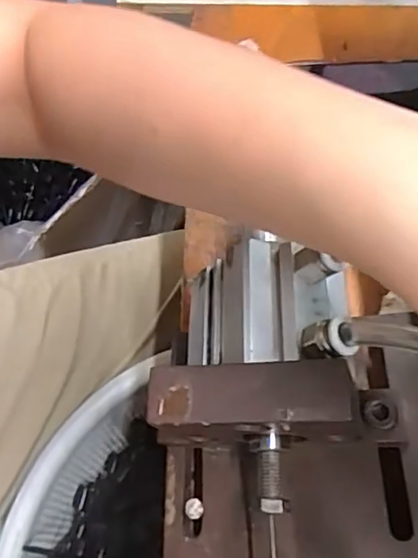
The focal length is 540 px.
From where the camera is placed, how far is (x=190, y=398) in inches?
7.77

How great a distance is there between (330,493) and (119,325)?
0.248 metres

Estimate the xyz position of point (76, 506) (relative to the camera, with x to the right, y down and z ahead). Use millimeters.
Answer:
(-113, 187, 496)

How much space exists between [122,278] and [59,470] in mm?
157

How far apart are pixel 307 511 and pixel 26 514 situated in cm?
27.9

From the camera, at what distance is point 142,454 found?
20.75 inches

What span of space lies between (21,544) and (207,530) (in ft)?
0.820

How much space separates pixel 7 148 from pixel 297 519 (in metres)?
0.198

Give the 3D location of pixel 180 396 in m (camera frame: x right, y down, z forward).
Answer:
(-0.010, 0.039, 0.199)

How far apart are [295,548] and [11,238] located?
56.8cm

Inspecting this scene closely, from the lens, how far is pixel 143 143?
17.5 cm

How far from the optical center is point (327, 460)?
244 millimetres

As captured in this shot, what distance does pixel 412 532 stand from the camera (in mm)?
225

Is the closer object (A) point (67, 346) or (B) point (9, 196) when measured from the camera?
(A) point (67, 346)

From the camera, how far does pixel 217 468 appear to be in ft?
0.842

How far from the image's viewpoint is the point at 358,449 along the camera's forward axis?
0.241m

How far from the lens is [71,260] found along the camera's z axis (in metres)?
0.492

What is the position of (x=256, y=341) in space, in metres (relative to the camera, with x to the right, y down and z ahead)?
(0.018, 0.021, 0.206)

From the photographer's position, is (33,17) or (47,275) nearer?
(33,17)

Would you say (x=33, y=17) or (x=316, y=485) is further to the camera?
(x=316, y=485)

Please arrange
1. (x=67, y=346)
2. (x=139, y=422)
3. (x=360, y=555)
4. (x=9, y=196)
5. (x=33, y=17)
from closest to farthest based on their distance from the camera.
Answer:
1. (x=33, y=17)
2. (x=360, y=555)
3. (x=67, y=346)
4. (x=139, y=422)
5. (x=9, y=196)

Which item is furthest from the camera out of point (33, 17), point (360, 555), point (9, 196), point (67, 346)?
point (9, 196)

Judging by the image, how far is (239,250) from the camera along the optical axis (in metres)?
0.222
